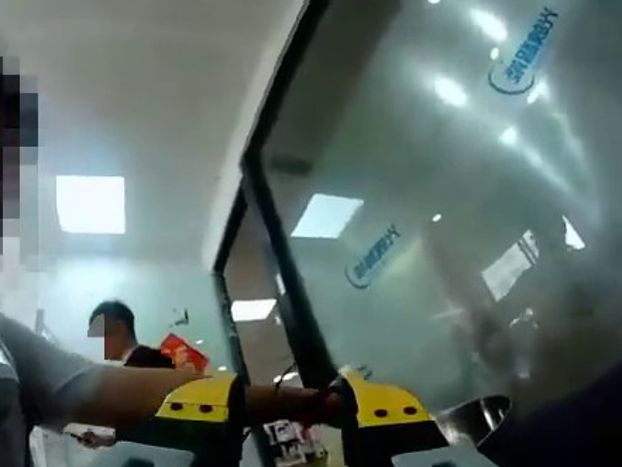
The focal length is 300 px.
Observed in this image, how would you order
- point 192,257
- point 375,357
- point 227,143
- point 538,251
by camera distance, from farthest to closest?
point 192,257 → point 227,143 → point 375,357 → point 538,251

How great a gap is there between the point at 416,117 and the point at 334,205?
0.395 meters

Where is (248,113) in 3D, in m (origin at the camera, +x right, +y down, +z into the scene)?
(-0.304, -0.606, 1.397)

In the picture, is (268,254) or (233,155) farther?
(233,155)

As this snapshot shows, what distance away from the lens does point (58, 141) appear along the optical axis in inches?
43.33

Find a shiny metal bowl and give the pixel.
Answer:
(480, 419)

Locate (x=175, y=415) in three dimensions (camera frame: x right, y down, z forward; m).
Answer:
(-0.037, 0.052, 0.067)

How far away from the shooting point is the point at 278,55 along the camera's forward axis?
1.184 m

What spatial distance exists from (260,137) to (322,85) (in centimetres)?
56.4

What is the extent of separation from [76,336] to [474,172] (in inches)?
87.34

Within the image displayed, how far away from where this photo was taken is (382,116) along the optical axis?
76.3 centimetres

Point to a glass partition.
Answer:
[485,172]

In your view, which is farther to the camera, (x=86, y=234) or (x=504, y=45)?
(x=86, y=234)

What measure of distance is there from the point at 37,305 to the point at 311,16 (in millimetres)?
2439

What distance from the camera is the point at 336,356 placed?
0.932m

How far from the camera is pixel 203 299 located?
1.988 m

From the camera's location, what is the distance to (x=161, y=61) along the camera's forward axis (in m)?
1.041

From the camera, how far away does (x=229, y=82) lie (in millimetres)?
1237

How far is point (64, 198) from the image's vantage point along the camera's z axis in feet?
4.468
